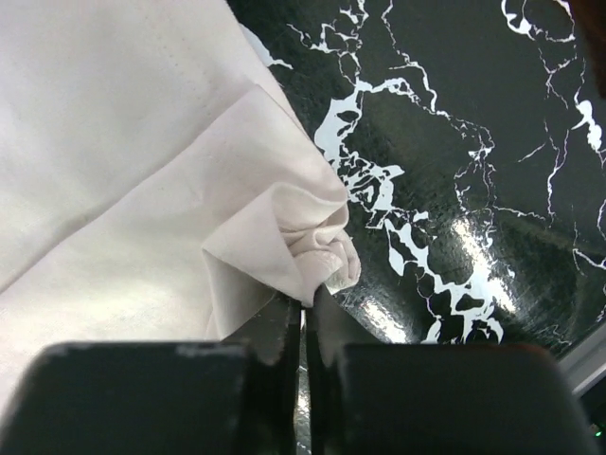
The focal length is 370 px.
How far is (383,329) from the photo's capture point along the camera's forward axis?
0.182m

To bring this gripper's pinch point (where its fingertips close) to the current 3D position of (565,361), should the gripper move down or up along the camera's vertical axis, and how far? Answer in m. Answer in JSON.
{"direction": "down", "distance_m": 0.065}

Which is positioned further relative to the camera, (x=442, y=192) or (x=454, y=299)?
(x=454, y=299)

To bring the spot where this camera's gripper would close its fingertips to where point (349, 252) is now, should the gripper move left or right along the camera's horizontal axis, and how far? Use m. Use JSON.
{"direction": "right", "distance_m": 0.020}

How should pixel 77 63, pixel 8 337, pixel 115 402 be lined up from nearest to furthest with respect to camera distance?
pixel 115 402 → pixel 77 63 → pixel 8 337

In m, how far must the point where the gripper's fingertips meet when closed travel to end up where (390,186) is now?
0.054

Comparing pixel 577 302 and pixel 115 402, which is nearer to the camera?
pixel 115 402

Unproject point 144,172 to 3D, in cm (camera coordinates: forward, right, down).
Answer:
(12.4, -5.4, -2.0)

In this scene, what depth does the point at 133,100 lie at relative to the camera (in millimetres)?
116

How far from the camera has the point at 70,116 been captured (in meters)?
0.113

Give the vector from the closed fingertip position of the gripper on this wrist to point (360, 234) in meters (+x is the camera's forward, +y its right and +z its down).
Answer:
(0.010, 0.025, -0.018)

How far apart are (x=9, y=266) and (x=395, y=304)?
0.508 feet

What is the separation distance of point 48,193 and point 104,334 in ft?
0.182

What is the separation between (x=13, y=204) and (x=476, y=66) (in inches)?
6.90

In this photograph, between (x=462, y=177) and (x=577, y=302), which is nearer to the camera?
(x=462, y=177)

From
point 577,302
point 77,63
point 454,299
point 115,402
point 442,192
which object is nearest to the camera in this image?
point 115,402

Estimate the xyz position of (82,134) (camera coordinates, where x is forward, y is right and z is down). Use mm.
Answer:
(116, -71, -31)

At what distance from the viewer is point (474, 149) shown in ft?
0.530

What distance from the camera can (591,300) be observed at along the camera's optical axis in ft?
0.734

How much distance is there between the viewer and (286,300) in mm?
110

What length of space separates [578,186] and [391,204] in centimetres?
10.7

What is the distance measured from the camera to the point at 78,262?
0.413ft

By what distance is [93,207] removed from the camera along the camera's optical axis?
0.405 feet

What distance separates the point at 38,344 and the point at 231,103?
0.366 ft

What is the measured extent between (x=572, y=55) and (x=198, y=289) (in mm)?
186

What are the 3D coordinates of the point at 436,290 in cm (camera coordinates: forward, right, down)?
(18.3, 6.5, 2.9)

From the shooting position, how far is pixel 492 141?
6.41 inches
